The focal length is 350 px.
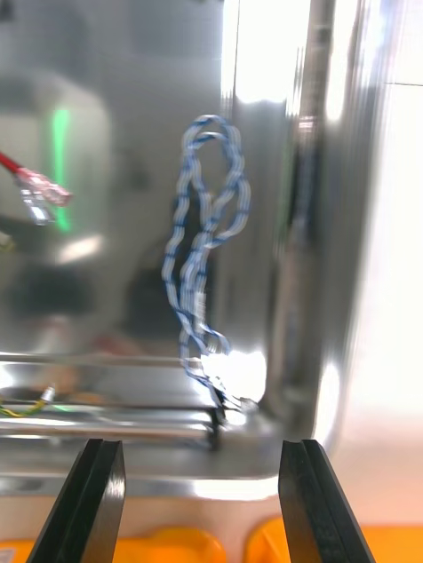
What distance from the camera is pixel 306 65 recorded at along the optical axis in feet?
0.504

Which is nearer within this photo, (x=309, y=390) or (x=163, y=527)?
(x=309, y=390)

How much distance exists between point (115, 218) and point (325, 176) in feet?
0.323

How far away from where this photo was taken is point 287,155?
0.163 meters

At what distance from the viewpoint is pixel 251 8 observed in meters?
0.148

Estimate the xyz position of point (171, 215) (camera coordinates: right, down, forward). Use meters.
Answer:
(-0.019, -0.031, 0.166)

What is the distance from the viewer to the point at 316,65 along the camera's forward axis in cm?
15.3

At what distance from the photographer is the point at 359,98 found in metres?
0.139

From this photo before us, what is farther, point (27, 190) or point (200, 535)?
point (200, 535)

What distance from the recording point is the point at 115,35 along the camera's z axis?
148 mm

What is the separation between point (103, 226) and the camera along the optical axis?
0.540 ft

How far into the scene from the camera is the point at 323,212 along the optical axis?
0.157 meters

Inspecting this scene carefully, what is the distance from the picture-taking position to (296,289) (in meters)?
0.172

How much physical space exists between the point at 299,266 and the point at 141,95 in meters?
0.106

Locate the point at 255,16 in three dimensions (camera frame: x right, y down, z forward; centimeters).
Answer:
(1.9, -11.4, 14.9)

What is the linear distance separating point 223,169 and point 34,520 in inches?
8.67

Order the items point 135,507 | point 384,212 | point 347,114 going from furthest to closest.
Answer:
point 135,507, point 384,212, point 347,114

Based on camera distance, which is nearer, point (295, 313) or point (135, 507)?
point (295, 313)

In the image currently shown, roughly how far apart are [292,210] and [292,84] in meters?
0.055

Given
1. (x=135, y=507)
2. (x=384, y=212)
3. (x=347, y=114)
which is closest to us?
(x=347, y=114)

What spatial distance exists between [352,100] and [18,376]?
7.99 inches

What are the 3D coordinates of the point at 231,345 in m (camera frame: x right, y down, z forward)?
(0.010, 0.033, 0.181)

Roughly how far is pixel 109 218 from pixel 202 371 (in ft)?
0.296
